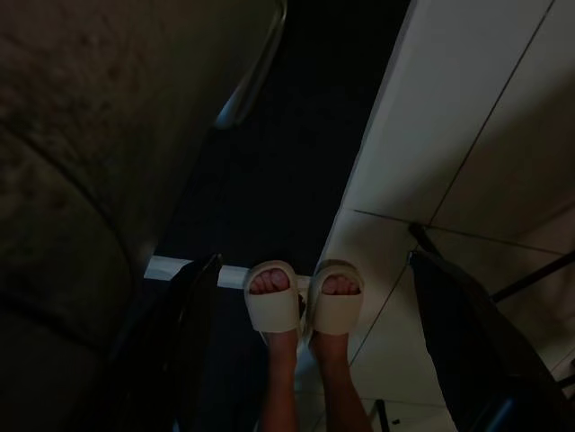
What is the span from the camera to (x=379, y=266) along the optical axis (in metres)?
0.698

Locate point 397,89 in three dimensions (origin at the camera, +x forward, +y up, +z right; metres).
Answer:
(0.541, 0.182, 0.164)

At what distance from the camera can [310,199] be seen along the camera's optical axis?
0.624 meters

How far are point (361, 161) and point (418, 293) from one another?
50.6 centimetres

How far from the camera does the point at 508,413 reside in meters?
0.066

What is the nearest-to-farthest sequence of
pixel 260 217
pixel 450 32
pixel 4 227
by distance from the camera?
pixel 4 227 < pixel 450 32 < pixel 260 217

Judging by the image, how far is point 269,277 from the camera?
684mm

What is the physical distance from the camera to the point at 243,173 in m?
0.588

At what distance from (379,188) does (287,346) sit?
365 millimetres

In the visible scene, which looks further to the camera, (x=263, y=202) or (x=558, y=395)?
(x=263, y=202)

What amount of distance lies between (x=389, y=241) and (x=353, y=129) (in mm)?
228

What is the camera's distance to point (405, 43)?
51.2 centimetres

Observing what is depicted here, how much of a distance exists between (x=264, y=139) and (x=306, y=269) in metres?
0.268

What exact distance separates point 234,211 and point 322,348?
0.338 meters

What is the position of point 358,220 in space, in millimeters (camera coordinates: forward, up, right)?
(649, -15, 125)

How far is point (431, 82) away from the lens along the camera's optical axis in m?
0.539

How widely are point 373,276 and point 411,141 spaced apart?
10.68 inches

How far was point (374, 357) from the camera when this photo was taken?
31.85 inches

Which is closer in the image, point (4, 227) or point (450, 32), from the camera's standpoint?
point (4, 227)

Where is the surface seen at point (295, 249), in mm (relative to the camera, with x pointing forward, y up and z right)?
(675, -70, 14)

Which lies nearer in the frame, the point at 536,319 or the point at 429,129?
the point at 429,129

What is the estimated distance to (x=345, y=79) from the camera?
1.736 ft

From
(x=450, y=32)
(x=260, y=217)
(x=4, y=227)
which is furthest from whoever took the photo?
(x=260, y=217)
